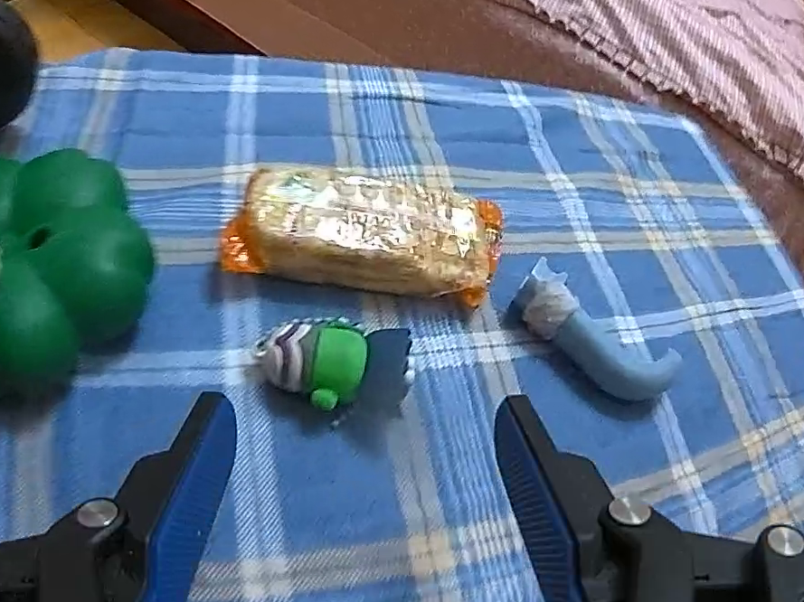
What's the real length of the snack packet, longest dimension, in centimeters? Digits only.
9.8

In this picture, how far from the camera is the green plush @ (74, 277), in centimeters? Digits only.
14.8

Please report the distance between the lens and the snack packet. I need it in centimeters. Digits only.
18.5

